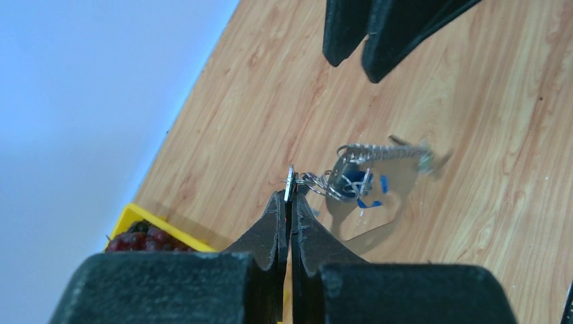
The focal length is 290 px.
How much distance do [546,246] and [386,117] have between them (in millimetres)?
232

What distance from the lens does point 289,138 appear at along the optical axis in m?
0.49

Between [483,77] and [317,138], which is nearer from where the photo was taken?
[483,77]

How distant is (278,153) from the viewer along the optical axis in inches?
19.39

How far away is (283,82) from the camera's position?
1.793 ft

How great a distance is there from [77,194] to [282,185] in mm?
437

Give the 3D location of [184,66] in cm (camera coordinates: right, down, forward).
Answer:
(-25.2, -23.2, 68.5)

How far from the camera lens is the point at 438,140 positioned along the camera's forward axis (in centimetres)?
37.4

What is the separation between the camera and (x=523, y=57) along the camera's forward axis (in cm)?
35.9

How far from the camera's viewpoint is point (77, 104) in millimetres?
544

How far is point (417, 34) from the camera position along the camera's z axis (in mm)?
129

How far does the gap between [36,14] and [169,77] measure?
24.1cm

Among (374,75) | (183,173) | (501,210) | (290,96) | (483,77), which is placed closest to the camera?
(374,75)

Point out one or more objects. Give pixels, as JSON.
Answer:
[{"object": "blue-headed key", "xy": [384, 184]}]

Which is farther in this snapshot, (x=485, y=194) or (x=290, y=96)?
(x=290, y=96)

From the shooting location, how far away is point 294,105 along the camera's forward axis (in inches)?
20.22

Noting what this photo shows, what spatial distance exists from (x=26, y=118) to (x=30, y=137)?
1.31 inches

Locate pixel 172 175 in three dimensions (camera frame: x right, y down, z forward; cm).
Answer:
(-24.9, 2.2, 61.0)
